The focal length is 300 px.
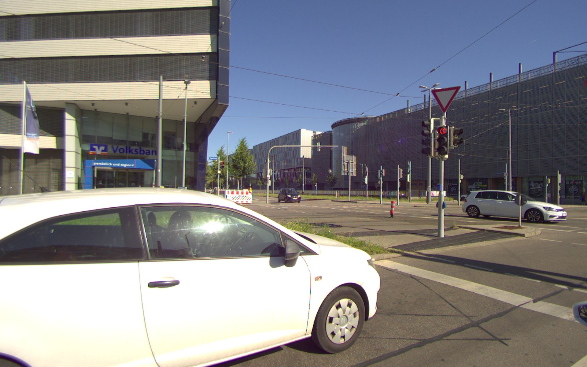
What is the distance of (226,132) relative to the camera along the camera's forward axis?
40483mm

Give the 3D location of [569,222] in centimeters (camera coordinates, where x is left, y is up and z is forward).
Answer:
(-1154, -150, 1271)

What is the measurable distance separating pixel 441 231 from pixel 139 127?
1225 inches

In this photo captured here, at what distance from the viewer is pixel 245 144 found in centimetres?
3678

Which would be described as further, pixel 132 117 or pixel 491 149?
pixel 491 149

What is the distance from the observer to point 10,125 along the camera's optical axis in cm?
2715

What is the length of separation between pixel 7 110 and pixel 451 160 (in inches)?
2934

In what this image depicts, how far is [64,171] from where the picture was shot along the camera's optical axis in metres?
26.9

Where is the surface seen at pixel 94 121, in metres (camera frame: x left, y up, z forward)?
(19.63, 5.99, 29.37)

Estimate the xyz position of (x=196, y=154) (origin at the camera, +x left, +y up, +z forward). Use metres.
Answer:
(10.34, 3.10, 31.43)

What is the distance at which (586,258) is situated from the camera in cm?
643

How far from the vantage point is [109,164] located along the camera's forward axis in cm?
2785

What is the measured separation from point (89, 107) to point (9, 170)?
10.2 metres

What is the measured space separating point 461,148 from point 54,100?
70.6 meters

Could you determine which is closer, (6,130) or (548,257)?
(548,257)

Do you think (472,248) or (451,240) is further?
(451,240)

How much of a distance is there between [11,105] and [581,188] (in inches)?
3000

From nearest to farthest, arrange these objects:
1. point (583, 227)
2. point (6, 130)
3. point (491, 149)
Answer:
point (583, 227)
point (6, 130)
point (491, 149)

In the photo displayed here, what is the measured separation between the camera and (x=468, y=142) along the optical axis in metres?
65.6

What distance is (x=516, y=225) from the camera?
10.6 m

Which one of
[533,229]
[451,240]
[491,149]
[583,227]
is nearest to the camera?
[451,240]

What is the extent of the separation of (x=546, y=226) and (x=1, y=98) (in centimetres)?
3932

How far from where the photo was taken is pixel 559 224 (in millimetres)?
12181
